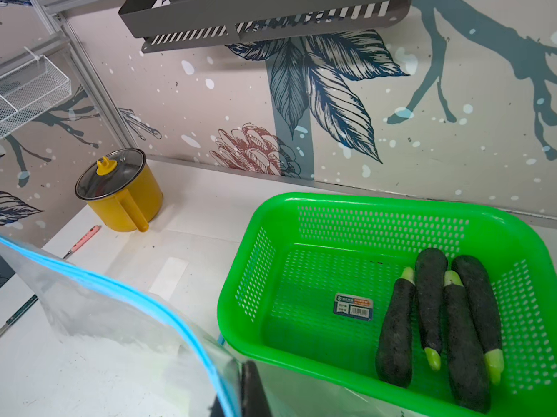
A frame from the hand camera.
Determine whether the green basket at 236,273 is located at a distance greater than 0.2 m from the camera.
Yes
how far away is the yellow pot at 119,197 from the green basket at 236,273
Around 0.321 m
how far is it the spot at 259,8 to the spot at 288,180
Around 0.406 m
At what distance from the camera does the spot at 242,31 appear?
Around 0.370 m
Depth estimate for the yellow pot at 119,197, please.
Around 0.549 m
